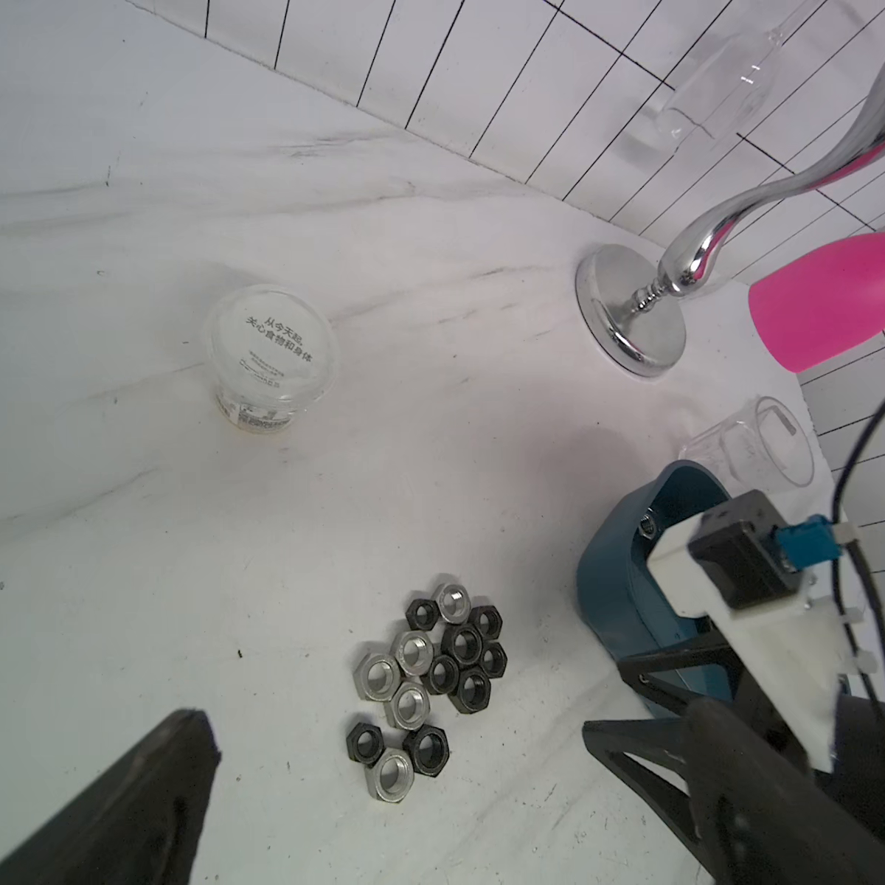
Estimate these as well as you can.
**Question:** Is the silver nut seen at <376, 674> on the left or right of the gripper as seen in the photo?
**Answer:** Left, judging by the image.

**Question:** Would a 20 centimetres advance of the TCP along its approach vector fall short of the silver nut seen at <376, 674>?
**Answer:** no

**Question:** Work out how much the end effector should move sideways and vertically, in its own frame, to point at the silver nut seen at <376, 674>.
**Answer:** Shift 3.3 centimetres left and 15.6 centimetres down.

